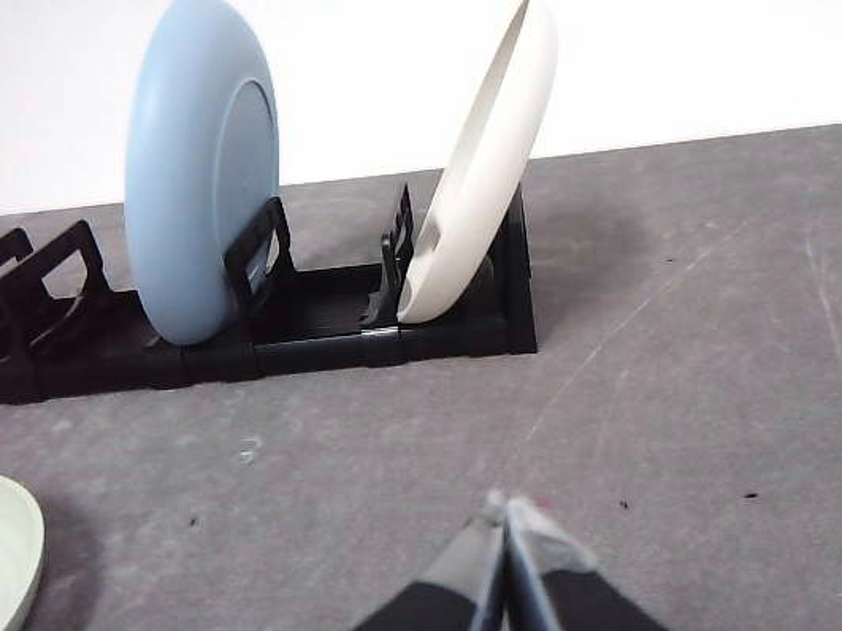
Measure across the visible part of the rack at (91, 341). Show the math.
Real size ≈ 9.1 cm
Opposite edges: (248, 225), (263, 376)
Apparent size = sqrt((263 - 248)^2 + (376 - 225)^2) = 152 px
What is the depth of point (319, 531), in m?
0.315
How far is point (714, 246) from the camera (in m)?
0.518
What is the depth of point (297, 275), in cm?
51.3
